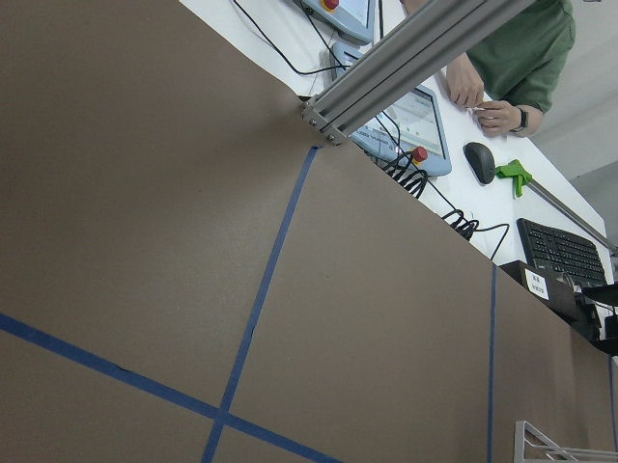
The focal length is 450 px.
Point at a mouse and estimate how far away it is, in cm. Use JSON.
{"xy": [479, 156], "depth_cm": 105.3}
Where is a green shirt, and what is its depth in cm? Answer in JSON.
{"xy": [519, 58], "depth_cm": 128.4}
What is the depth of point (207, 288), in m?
0.425
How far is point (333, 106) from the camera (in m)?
0.558
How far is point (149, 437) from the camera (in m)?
0.351
